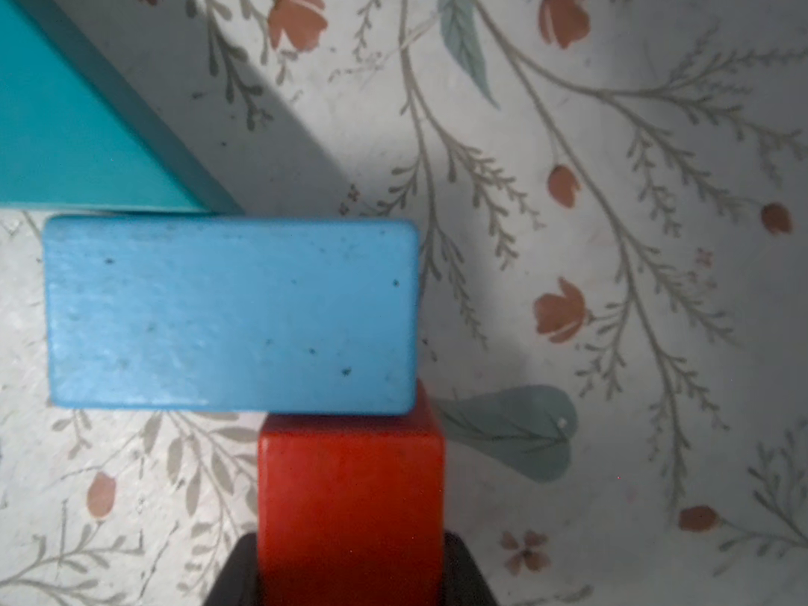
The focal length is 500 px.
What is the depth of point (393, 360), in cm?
7.7
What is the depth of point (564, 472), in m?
0.109
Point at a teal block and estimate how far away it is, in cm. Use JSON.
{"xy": [224, 314], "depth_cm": 7.7}
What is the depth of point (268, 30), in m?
0.101
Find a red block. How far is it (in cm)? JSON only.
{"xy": [349, 472], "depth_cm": 7.7}
